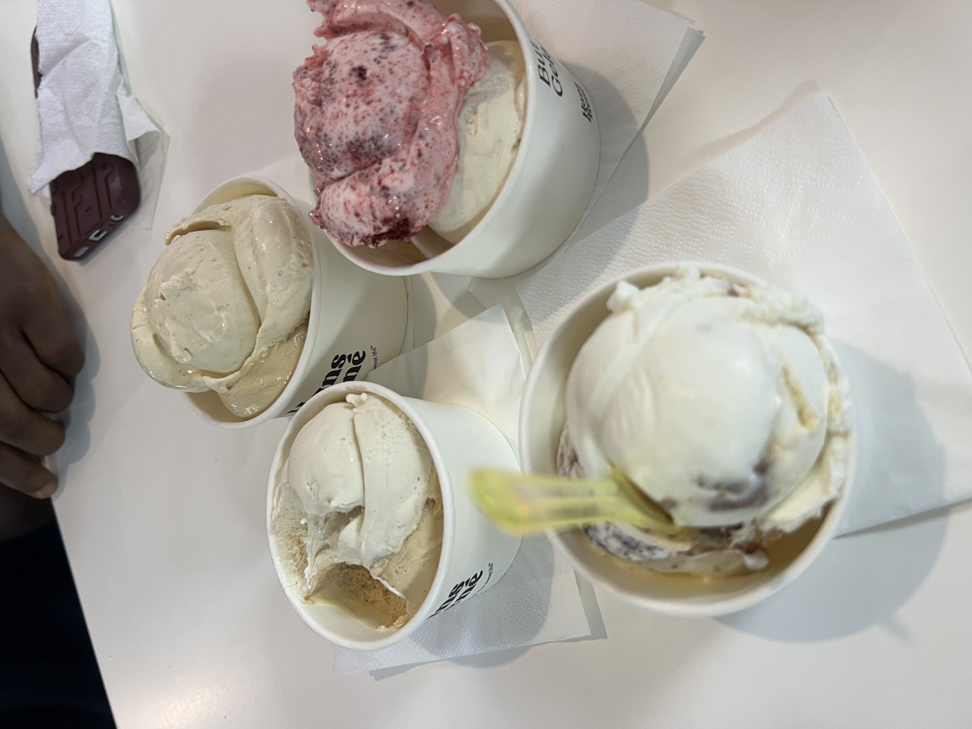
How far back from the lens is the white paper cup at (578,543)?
0.240 m
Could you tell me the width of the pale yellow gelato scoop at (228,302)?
0.063 m
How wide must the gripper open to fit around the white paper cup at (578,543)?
0.096 m
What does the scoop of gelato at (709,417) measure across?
0.076 m
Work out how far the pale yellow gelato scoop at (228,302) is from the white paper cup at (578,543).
0.157 m
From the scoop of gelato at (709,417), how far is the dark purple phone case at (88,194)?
0.357 m
